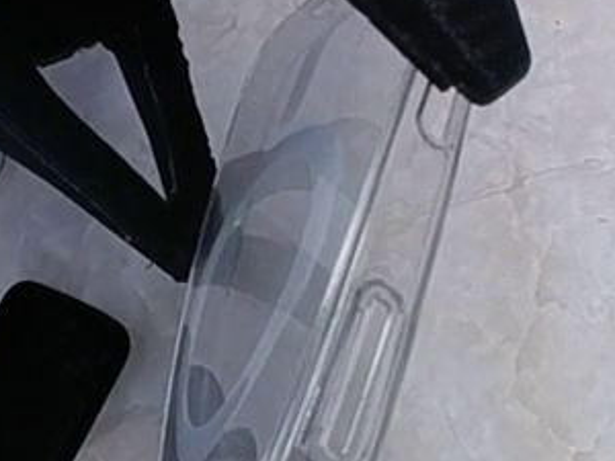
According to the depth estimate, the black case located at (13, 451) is 28 cm from the camera.
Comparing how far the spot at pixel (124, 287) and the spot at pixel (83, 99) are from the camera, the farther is the spot at pixel (83, 99).
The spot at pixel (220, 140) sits 32 cm from the camera.
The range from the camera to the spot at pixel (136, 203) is 14 cm.
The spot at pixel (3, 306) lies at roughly 31 cm from the camera.
